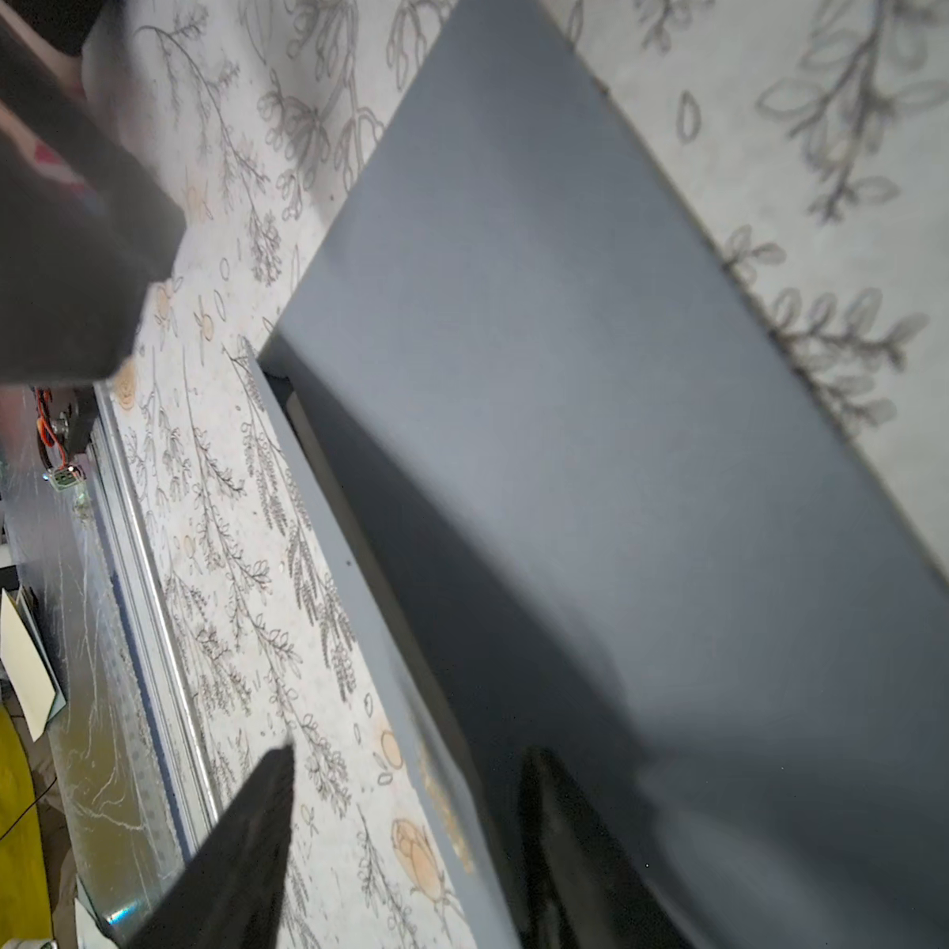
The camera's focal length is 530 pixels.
(1) how to center the jaws on the envelope near [639, 368]? left or right, up or down, how much
No need to be exact. Say it as you would aloud.
Solution: Right three centimetres and up seven centimetres.
